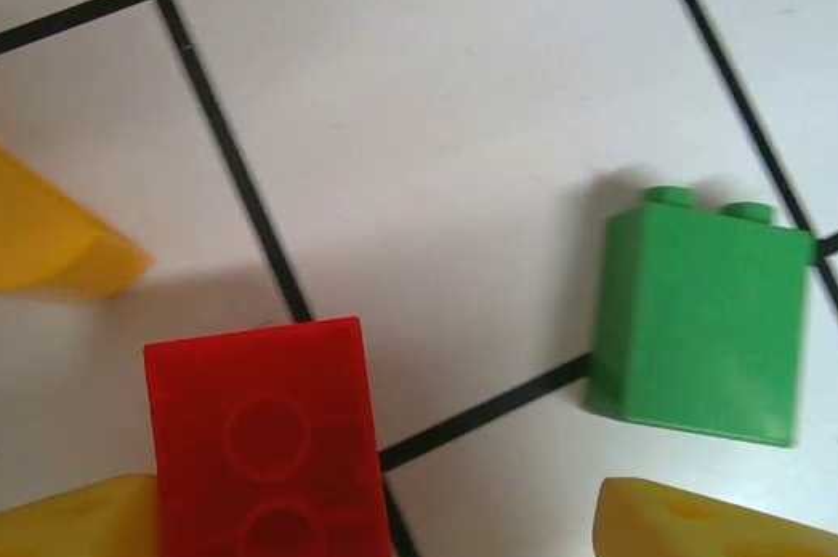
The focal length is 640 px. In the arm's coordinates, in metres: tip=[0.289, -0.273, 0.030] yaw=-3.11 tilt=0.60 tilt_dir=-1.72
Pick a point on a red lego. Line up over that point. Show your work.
Red lego: pixel (276, 482)
Where the gripper would land: (366, 481)
Gap right in the picture ≈ -0.016 m
Gap up in the picture ≈ 0.005 m
Picture right, in the arm's axes = (cos(yaw), sin(yaw)) = (cos(-3.11), sin(-3.11)) = (-1.000, -0.032)
Picture up, in the arm's axes = (-sin(yaw), cos(yaw)) = (0.032, -1.000)
Move = gap right × picture right + gap up × picture up = -0.016 × (-1.000, -0.032) + 0.005 × (0.032, -1.000) = (0.016, -0.004) m
New position = tip + move = (0.289, -0.273) + (0.016, -0.004) = (0.305, -0.277) m
Length of the move = √(0.016² + (-0.004)²) = 0.016 m
Lined up to begin with (within 0.02 m)? 0.016 < 0.02, so yes
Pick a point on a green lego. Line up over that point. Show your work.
Green lego: pixel (699, 319)
Where the gripper would land: (366, 481)
Gap right in the picture ≈ 0.056 m
Gap up in the picture ≈ 0.028 m
Picture right, in the arm's axes = (cos(yaw), sin(yaw)) = (cos(-3.11), sin(-3.11)) = (-1.000, -0.032)
Picture up, in the arm's axes = (-sin(yaw), cos(yaw)) = (0.032, -1.000)
Move = gap right × picture right + gap up × picture up = 0.056 × (-1.000, -0.032) + 0.028 × (0.032, -1.000) = (-0.055, -0.030) m
New position = tip + move = (0.289, -0.273) + (-0.055, -0.030) = (0.234, -0.303) m
Length of the move = √((-0.055)² + (-0.030)²) = 0.063 m
Lined up to begin with (within 0.02 m)? 0.063 ≥ 0.02, so no
